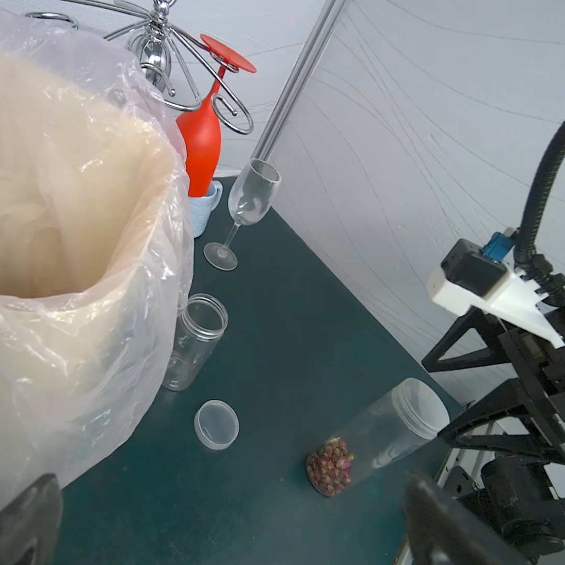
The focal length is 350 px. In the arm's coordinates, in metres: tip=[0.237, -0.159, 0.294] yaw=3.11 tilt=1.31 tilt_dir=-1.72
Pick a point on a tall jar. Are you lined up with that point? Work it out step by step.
Tall jar: at (379, 434)
Going straight down, the gripper lands: below the picture
Offset right in the picture ~ 0.242 m
Offset up in the picture ~ 0.140 m
Picture right, in the arm's axes = (cos(yaw), sin(yaw)) = (cos(3.11), sin(3.11)) = (-1.000, 0.032)
Picture up, in the arm's axes = (-sin(yaw), cos(yaw)) = (-0.032, -1.000)
Move = offset right * picture right + offset up * picture up = 0.242 * (-1.000, 0.032) + 0.140 * (-0.032, -1.000) = (-0.246, -0.132) m
Goal = tip + move = (0.237, -0.159) + (-0.246, -0.132) = (-0.009, -0.291) m
Distance to move = sqrt((-0.246)**2 + (-0.132)**2) = 0.279 m
Lined up (within 0.02 m)? 0.279 >= 0.02, so no
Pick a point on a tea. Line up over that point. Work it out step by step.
Tea: at (330, 465)
Going straight down, the gripper lands: below the picture
Offset right in the picture ~ 0.239 m
Offset up in the picture ~ 0.141 m
Picture right, in the arm's axes = (cos(yaw), sin(yaw)) = (cos(3.11), sin(3.11)) = (-1.000, 0.032)
Picture up, in the arm's axes = (-sin(yaw), cos(yaw)) = (-0.032, -1.000)
Move = offset right * picture right + offset up * picture up = 0.239 * (-1.000, 0.032) + 0.141 * (-0.032, -1.000) = (-0.244, -0.133) m
Goal = tip + move = (0.237, -0.159) + (-0.244, -0.133) = (-0.007, -0.292) m
Distance to move = sqrt((-0.244)**2 + (-0.133)**2) = 0.278 m
Lined up to begin with (within 0.02 m)? 0.278 >= 0.02, so no
